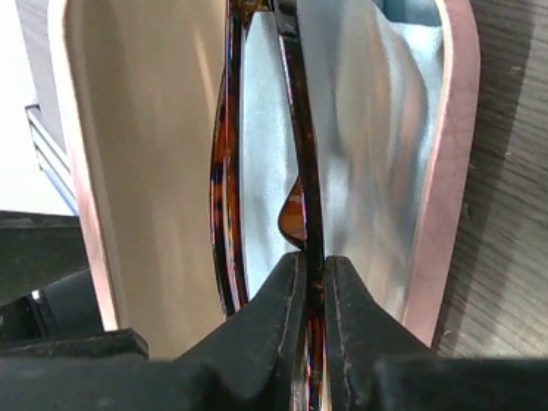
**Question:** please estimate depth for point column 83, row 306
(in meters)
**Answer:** About 0.41 meters.

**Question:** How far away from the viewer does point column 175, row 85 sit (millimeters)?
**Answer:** About 146 millimeters.

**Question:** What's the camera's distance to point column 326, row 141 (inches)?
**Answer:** About 5 inches.

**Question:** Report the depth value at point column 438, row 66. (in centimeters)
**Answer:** About 11 centimeters.

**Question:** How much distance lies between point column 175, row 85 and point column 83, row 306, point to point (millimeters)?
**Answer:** About 299 millimeters.

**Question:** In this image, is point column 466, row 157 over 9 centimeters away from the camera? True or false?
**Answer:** True.

